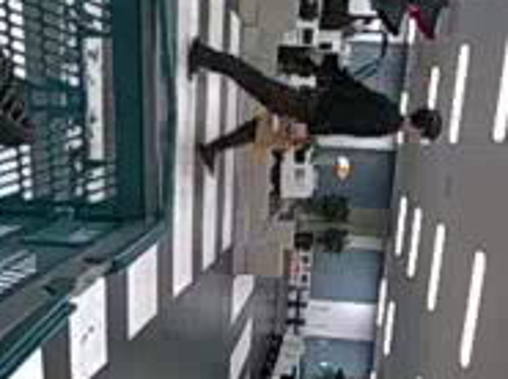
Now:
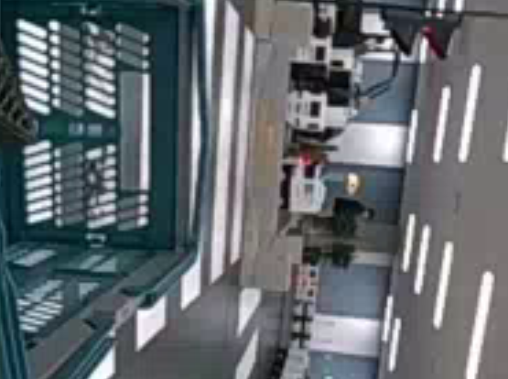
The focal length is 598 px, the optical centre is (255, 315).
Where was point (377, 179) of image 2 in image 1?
[367, 163]
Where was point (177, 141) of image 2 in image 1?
[143, 110]
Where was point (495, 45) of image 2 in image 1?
[484, 23]
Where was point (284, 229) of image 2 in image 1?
[275, 215]
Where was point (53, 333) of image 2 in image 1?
[7, 299]
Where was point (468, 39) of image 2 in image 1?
[457, 18]
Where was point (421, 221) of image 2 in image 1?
[413, 203]
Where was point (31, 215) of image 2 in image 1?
out of view
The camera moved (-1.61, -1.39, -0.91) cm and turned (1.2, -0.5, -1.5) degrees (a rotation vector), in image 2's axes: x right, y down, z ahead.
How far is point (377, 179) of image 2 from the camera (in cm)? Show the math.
Same point in image 1: (367, 163)
Lens distortion: small
Without the rotation = (367, 163) rotated by (-1.2, 0.5, 1.5) degrees = (376, 179)
Disparity in x = 376 - 377 = -1 px, too small to triangulate
Depth by eye ≈ 1152.4 cm
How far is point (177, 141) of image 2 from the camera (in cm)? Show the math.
Same point in image 1: (143, 110)
Lens distortion: small
Without the rotation = (143, 110) rotated by (-1.2, 0.5, 1.5) degrees = (154, 121)
Disparity in x = 154 - 177 = -23 px
Pixels from centre = 154 - 255 = -101 px
Depth = (focal length × move right - pixels from centre × move ahead) / disparity = (598 × (-1.61) - (-101) × (-0.91)) / (-23) = (-962.78 - 91.91) / (-23) = -1054.69 / (-23) = 45.9 cm
